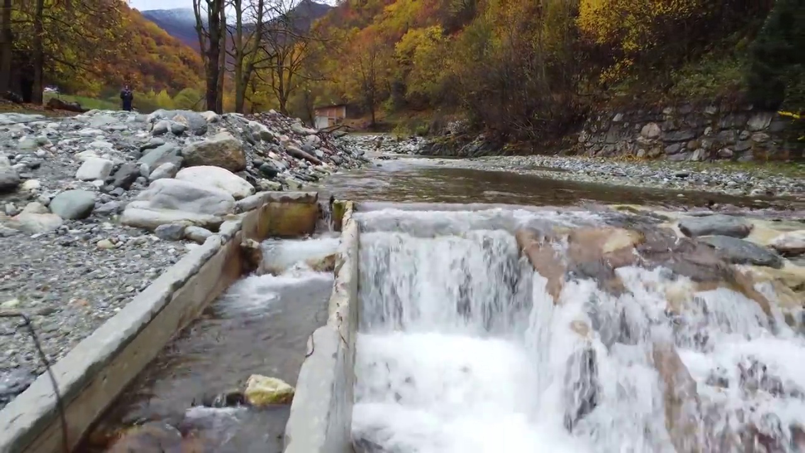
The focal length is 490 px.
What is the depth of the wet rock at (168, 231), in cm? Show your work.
Opposite edges: (154, 230), (184, 233)
True size: about 29.8 cm
Size in pixels = sqrt((184 - 154)^2 + (233 - 230)^2) = 30 px
Depth = focal length * true size / size in pixels = 490 * 29.8 / 30 = 486.7 cm
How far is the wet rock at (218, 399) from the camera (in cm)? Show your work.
Opposite edges: (191, 404), (245, 397)
True size: about 32.7 cm
Size in pixels = sqrt((245 - 191)^2 + (404 - 397)^2) = 54 px
Depth = focal length * true size / size in pixels = 490 * 32.7 / 54 = 296.7 cm
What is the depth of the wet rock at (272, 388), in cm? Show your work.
Opposite edges: (244, 387), (293, 397)
True size: about 29.7 cm
Size in pixels = sqrt((293 - 244)^2 + (397 - 387)^2) = 50 px
Depth = focal length * true size / size in pixels = 490 * 29.7 / 50 = 291.1 cm
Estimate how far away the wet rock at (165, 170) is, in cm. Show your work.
Opposite edges: (149, 174), (178, 169)
True size: about 38.7 cm
Size in pixels = sqrt((178 - 149)^2 + (174 - 169)^2) = 29 px
Depth = focal length * true size / size in pixels = 490 * 38.7 / 29 = 653.9 cm
